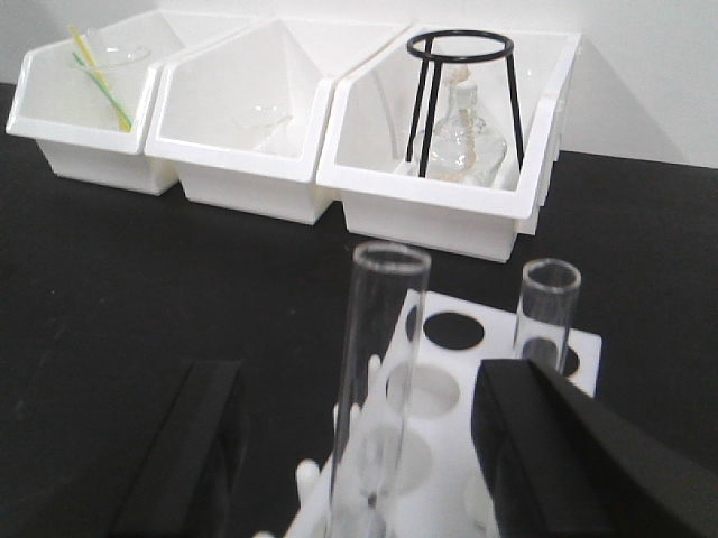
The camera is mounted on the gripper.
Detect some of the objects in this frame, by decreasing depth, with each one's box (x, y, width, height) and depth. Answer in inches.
yellow stick: [68, 25, 63, 107]; 22.7 in
white plastic bin: [146, 18, 260, 206]; 21.8 in
white plastic bin: [7, 10, 251, 184]; 21.2 in
glass flask: [413, 66, 94, 121]; 18.3 in
white plastic bin: [317, 26, 263, 235]; 18.0 in
glass flask: [328, 241, 103, 297]; 4.8 in

